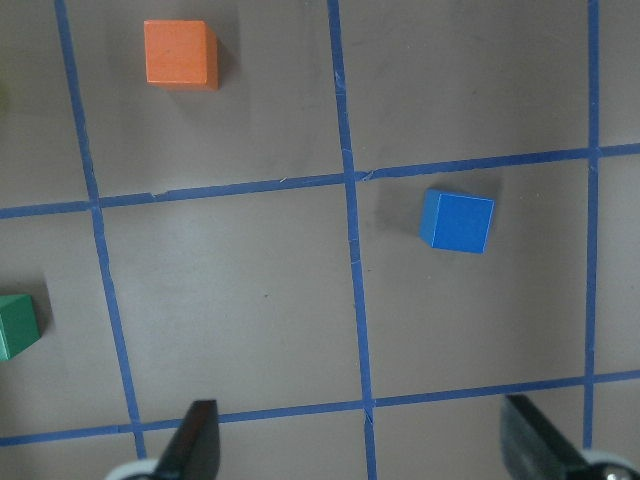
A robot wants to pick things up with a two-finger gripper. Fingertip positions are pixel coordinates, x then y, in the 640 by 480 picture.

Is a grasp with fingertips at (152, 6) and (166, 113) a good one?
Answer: Yes

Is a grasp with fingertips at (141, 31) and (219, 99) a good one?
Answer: Yes

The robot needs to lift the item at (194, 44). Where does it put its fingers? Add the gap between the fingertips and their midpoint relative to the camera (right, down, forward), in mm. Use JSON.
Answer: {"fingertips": [[181, 18], [190, 100]], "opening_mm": 69, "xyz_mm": [-119, -157, 406]}

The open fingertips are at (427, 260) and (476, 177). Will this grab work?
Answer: Yes

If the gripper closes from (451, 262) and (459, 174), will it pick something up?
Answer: Yes

